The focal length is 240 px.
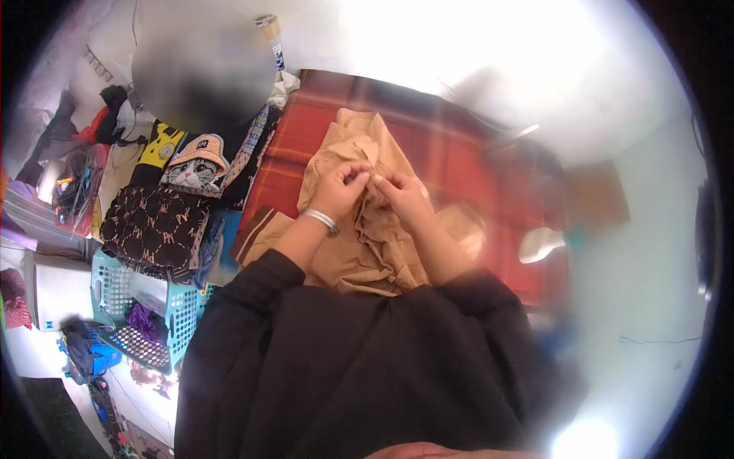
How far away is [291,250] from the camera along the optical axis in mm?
354

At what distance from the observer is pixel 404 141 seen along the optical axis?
601 mm

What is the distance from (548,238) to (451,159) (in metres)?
0.344

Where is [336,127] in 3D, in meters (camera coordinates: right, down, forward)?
(-0.044, -0.280, 0.541)

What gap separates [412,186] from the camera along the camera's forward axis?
389 millimetres

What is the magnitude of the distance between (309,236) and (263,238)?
0.186 meters

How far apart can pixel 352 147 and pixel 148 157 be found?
22.69 inches

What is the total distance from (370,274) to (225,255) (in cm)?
33.7

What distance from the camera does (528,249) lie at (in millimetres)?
503

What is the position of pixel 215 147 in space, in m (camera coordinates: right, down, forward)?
(-0.313, -0.209, 0.438)

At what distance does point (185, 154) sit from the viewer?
42.8 cm

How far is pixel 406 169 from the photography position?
547 mm

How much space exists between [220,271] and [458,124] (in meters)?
0.804

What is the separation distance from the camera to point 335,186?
0.361 metres

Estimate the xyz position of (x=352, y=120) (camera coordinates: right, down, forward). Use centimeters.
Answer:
(-0.4, -32.3, 58.2)

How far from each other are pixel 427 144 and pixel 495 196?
246 millimetres

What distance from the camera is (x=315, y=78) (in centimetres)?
60.4

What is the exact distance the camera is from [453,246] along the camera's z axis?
37.8cm
